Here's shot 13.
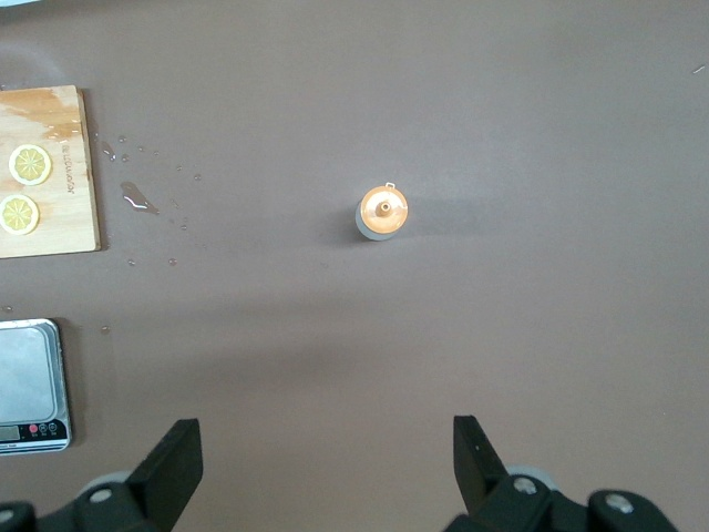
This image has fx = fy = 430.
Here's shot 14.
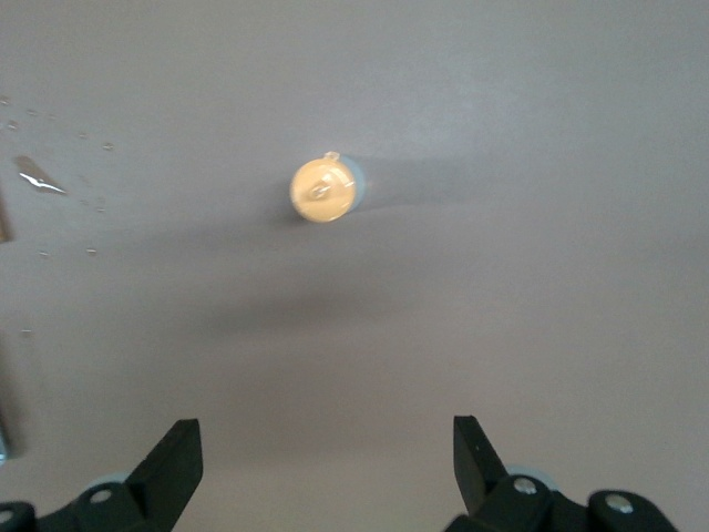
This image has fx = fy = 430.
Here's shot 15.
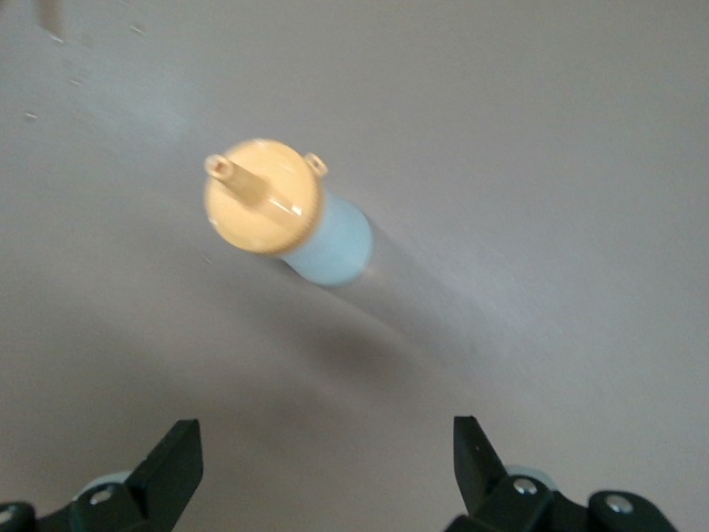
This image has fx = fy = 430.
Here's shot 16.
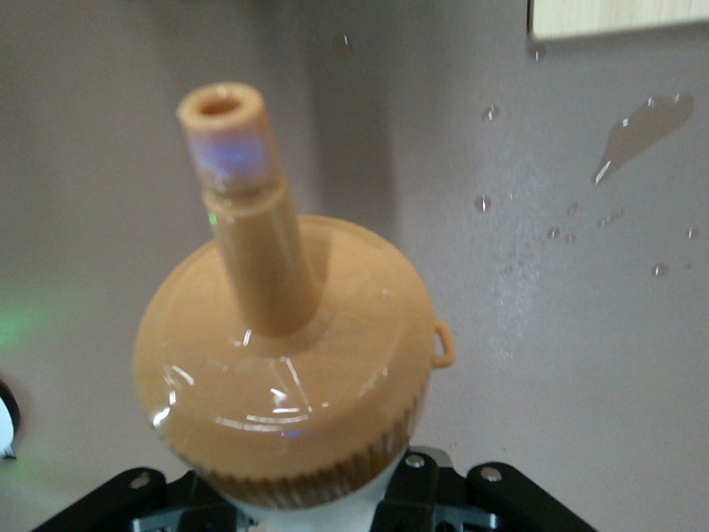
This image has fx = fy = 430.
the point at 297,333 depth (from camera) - 85mm
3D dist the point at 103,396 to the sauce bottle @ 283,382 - 509mm
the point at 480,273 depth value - 335mm
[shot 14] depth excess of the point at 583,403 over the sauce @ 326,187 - 207mm
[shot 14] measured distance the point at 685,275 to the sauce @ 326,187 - 464mm
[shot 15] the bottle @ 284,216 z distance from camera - 195mm
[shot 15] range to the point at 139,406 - 364mm
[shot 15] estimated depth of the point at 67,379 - 377mm
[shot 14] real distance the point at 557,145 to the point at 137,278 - 536mm
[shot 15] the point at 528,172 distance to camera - 328mm
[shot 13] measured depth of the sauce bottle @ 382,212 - 469mm
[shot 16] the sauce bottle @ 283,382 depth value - 77mm
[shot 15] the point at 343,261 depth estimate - 302mm
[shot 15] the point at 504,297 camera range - 324mm
